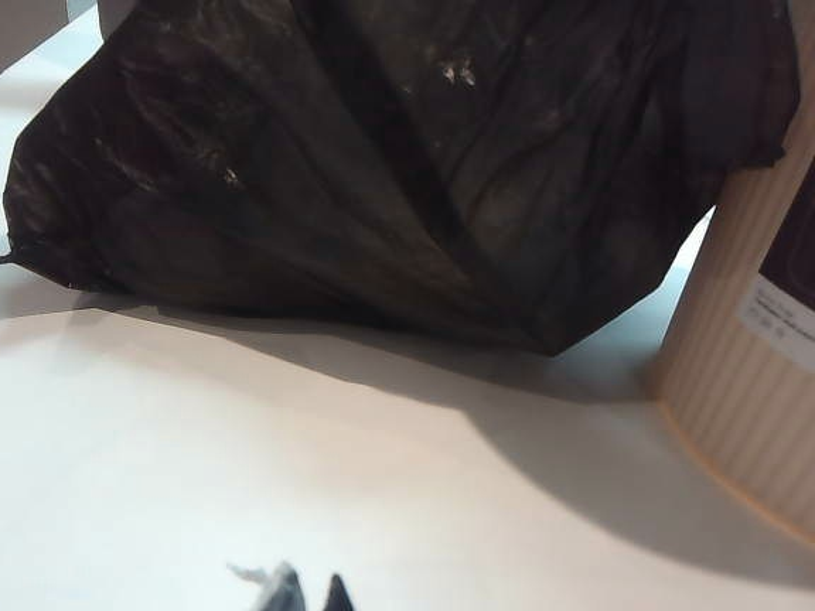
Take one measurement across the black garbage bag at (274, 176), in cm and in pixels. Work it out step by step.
Actual span: about 34.1 cm
Endpoints: (9, 176), (723, 176)
Apparent span = 723 - 9 = 714 px
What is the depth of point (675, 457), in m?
0.32
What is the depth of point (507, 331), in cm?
30.9
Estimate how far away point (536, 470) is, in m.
0.30
